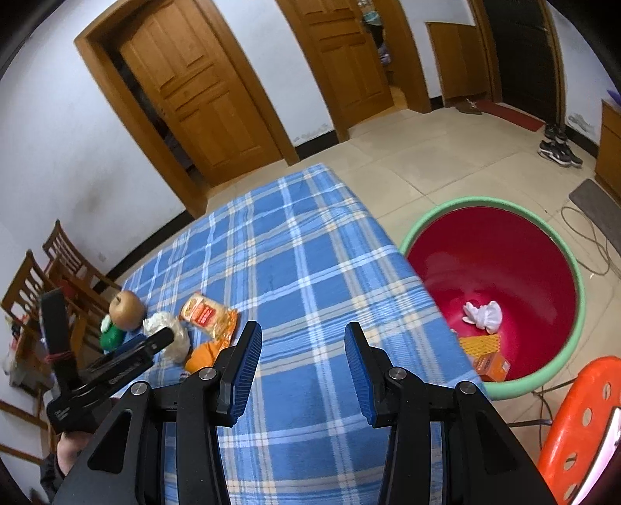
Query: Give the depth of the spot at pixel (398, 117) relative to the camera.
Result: Somewhere near 1.74 metres.
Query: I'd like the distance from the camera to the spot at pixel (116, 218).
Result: About 1.58 metres.
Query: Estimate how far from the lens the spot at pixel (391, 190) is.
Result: 1.16 metres.
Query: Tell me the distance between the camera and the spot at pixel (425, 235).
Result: Maybe 0.28 metres.
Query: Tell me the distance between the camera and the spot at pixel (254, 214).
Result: The depth is 0.38 metres.
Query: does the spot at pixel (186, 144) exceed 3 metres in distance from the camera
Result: no
